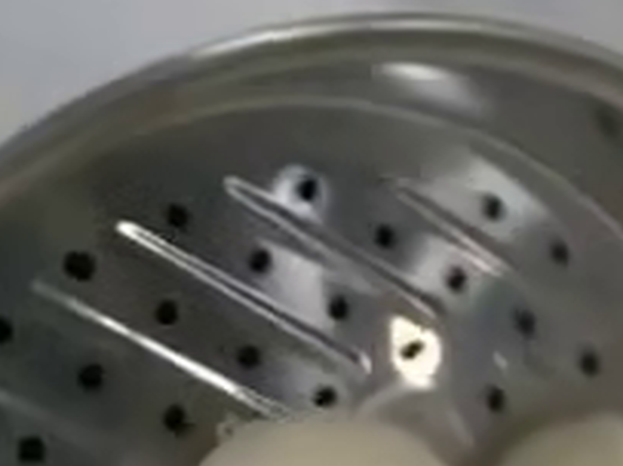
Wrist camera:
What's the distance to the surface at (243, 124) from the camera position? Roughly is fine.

26 centimetres

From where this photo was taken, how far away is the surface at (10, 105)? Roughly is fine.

39 centimetres

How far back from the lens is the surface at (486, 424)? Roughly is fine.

29 centimetres

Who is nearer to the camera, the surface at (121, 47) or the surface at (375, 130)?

The surface at (375, 130)

